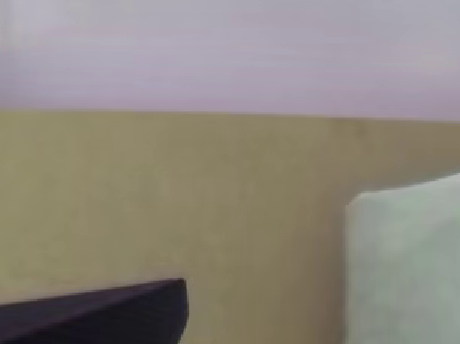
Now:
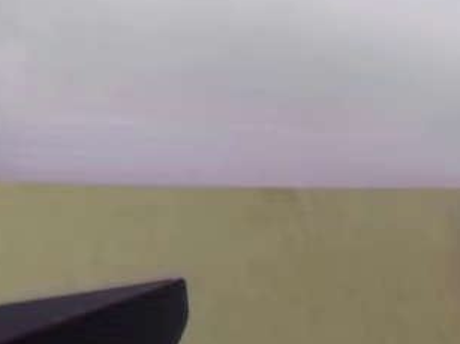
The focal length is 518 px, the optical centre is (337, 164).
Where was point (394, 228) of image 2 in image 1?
[458, 168]
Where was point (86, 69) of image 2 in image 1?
out of view
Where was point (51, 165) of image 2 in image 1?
[82, 97]
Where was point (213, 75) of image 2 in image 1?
out of view
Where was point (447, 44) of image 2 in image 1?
out of view
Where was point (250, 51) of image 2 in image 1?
out of view
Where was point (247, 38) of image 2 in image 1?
out of view
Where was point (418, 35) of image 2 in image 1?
out of view
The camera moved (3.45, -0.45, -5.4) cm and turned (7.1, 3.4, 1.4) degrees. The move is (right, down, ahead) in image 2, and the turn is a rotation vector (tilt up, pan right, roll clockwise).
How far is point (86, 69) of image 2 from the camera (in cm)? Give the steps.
In image 1: out of view, so can't triangulate
Depth ≈ 50.2 cm
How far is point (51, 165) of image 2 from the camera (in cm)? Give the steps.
In image 1: (82, 97)
Lens distortion: too large to triangulate
Depth ≈ 60.8 cm
